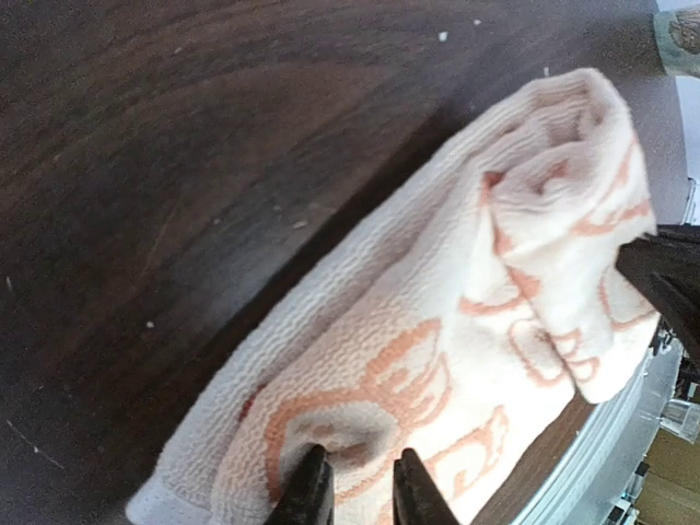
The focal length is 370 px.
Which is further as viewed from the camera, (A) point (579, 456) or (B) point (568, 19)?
(A) point (579, 456)

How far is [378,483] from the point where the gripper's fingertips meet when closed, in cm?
1.4

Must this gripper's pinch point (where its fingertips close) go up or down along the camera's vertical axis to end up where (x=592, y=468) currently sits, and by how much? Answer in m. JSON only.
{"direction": "down", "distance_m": 0.140}

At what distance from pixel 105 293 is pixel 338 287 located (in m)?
0.053

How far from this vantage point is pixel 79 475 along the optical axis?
0.064 m

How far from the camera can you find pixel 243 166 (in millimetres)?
77

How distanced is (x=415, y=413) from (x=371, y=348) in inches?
1.14

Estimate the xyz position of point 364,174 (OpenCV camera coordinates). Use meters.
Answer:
(0.001, -0.026, 0.094)

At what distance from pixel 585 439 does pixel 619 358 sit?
16.9cm

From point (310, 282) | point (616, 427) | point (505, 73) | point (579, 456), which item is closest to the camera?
point (310, 282)

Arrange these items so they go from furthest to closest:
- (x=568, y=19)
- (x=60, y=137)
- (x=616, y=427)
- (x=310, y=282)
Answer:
(x=616, y=427) → (x=568, y=19) → (x=310, y=282) → (x=60, y=137)

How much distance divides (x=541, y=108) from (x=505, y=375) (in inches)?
3.63

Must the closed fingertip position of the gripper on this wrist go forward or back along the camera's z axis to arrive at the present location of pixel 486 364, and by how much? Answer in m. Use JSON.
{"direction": "forward", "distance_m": 0.025}

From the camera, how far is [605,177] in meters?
0.087

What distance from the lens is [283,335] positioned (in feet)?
0.267

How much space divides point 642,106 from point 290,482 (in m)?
0.340

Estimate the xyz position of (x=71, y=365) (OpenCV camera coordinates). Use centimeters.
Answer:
(-6.3, 2.0, 6.2)

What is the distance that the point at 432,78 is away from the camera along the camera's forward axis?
0.101m

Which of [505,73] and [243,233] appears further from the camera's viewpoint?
[505,73]

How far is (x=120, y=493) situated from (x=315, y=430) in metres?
0.057

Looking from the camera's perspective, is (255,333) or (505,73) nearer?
(255,333)

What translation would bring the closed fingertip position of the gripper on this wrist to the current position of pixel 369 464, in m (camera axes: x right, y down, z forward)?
(0.002, 0.000, 0.001)

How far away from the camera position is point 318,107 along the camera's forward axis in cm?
8.4

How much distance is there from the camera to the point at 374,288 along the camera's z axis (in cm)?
8.7

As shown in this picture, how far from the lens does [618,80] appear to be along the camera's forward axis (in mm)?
184

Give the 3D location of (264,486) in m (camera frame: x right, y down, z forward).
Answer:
(-0.022, 0.048, 0.072)

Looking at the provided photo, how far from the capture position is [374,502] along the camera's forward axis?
0.102 metres
